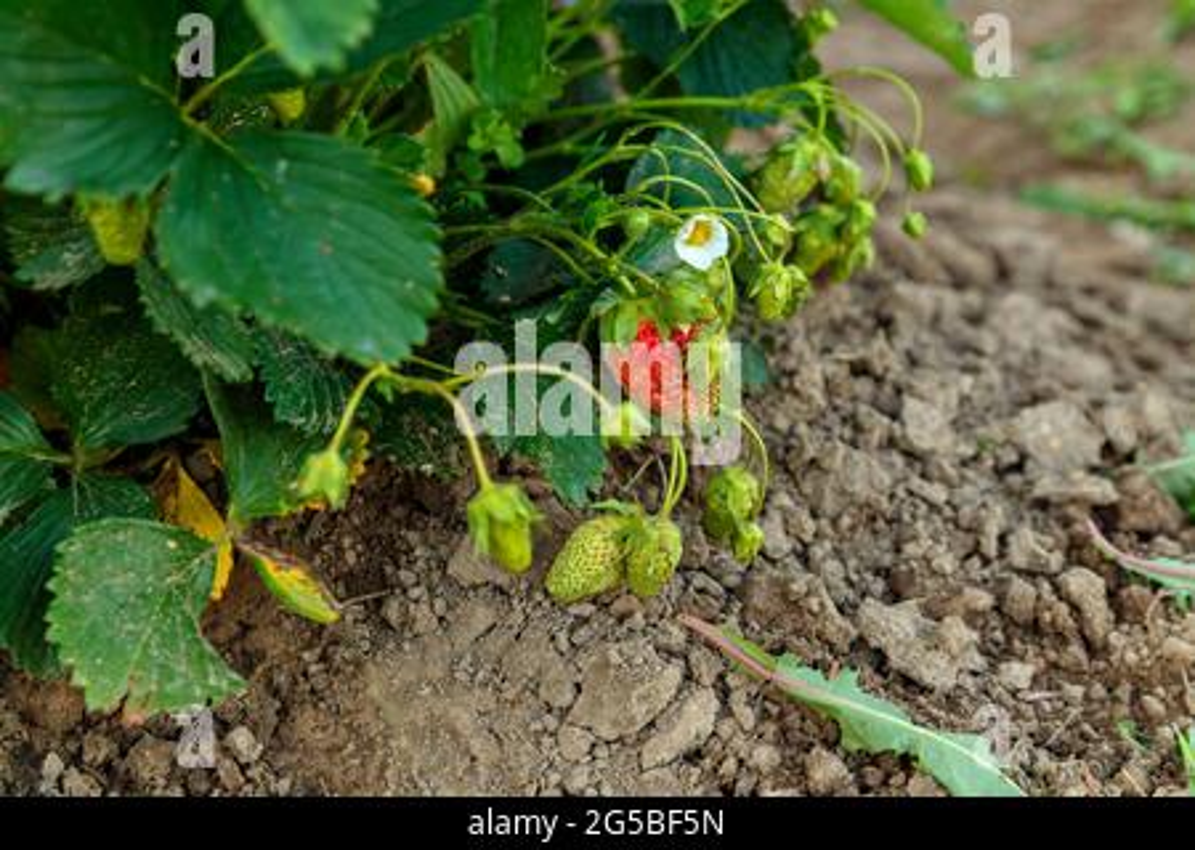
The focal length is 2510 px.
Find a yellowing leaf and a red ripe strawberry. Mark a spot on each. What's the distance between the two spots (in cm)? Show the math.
Yellowing leaf: at (197, 519), depth ~ 72.5 cm
Red ripe strawberry: at (662, 370), depth ~ 68.5 cm
Offset across the image ~ 14.0 cm
Depth offset = 72.5 - 68.5 = 4.0 cm
Total distance = sqrt(offset across the image**2 + depth offset**2) = sqrt(14.0**2 + 4.0**2) = 14.6 cm
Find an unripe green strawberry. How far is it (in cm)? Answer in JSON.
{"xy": [590, 561], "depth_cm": 68.6}
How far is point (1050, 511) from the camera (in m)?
0.810
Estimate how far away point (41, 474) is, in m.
0.698
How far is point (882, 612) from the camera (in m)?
0.749
